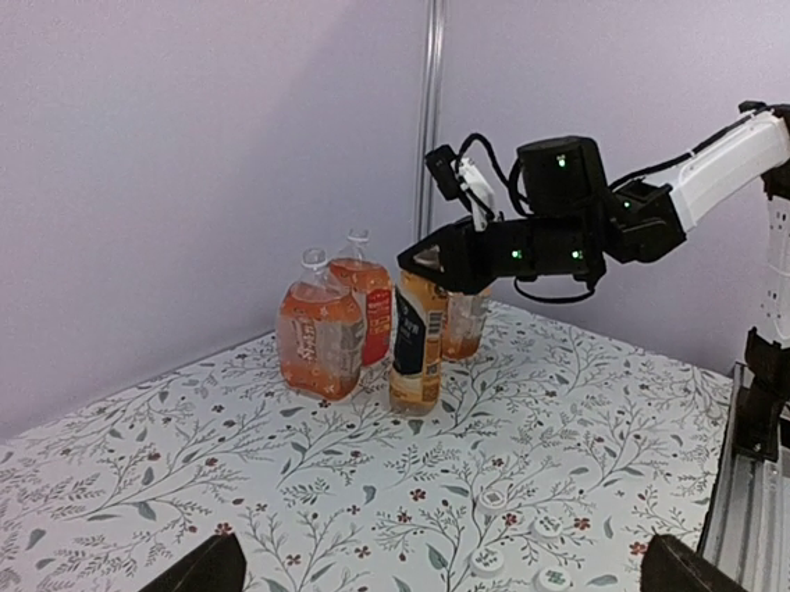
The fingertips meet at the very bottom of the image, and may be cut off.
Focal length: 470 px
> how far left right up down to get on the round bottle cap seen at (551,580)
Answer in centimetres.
9.3 right, 26.1 down
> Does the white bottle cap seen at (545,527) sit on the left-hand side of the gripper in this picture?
No
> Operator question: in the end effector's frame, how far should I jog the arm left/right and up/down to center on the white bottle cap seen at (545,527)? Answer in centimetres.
9.7 right, 25.9 down
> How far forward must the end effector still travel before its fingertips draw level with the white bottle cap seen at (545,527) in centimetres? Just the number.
22.9
